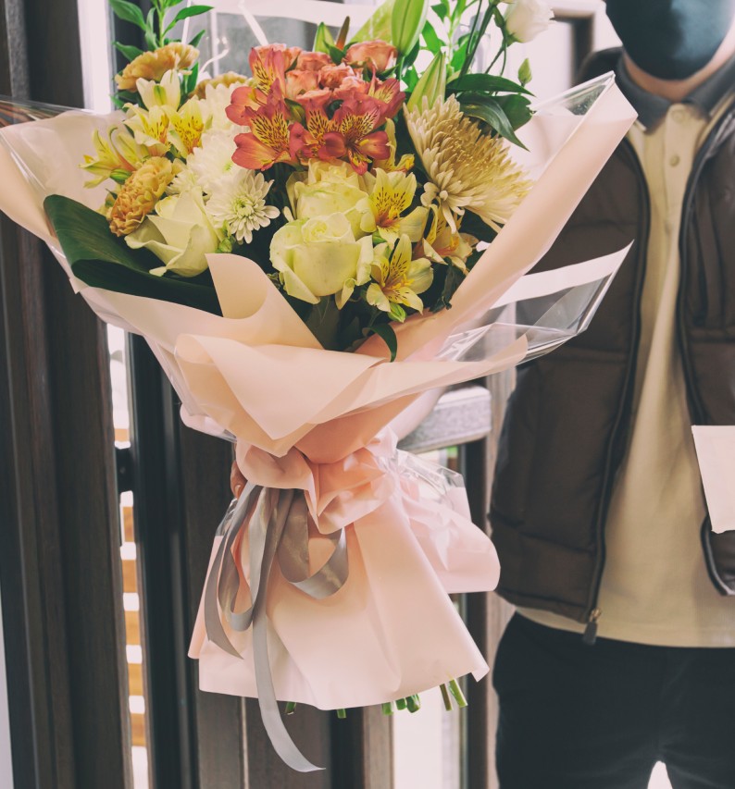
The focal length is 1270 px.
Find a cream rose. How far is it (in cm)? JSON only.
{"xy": [321, 258], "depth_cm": 90.7}
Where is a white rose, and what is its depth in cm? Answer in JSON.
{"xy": [177, 235], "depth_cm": 93.3}
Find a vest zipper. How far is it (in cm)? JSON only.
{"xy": [623, 404], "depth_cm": 130.3}
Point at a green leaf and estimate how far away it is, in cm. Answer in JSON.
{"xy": [118, 259], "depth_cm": 94.4}
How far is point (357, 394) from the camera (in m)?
0.919
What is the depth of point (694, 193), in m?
1.270
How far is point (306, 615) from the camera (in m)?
1.035
